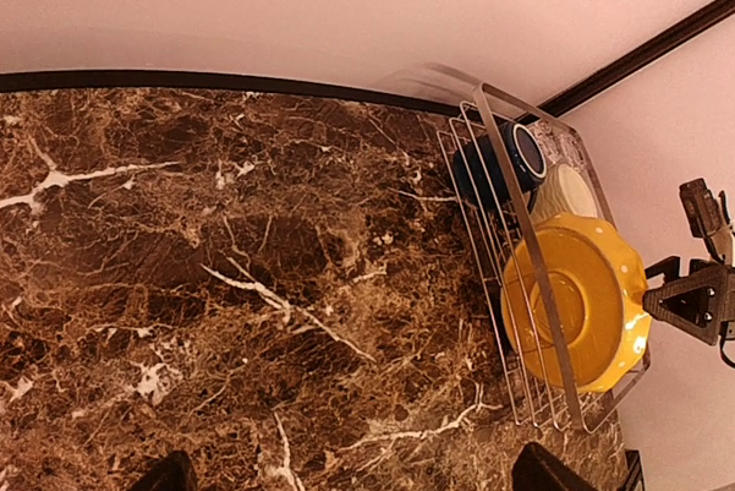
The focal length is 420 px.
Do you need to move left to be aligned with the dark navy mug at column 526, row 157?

No.

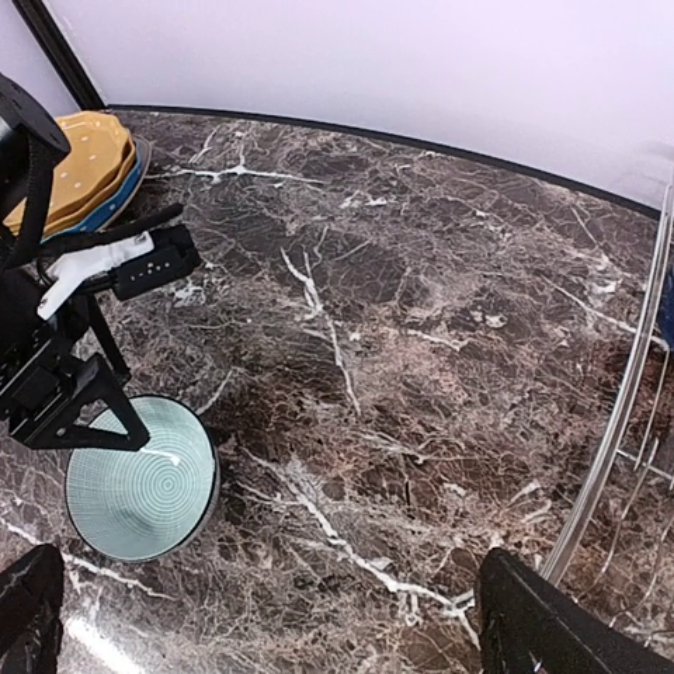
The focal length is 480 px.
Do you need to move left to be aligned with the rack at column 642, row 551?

No.

